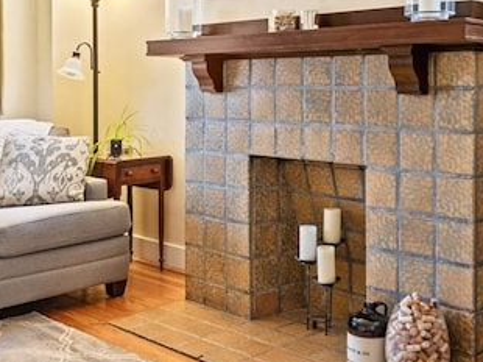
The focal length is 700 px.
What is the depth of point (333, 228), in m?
3.097
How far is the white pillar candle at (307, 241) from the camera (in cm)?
309.2
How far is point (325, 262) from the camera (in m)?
2.982
